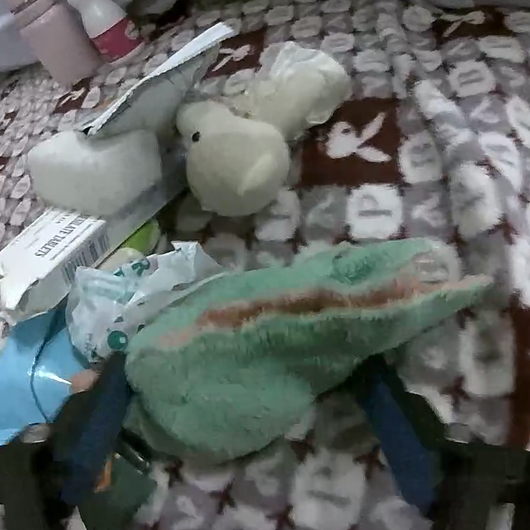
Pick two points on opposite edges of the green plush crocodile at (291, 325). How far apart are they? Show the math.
Physical size: about 4.6 cm
Edges: (253, 270), (333, 387)
Size in the image = sqrt((333 - 253)^2 + (387 - 270)^2) = 142 px
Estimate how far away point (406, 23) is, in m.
0.193
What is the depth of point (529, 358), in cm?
8.5
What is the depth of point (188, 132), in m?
0.158
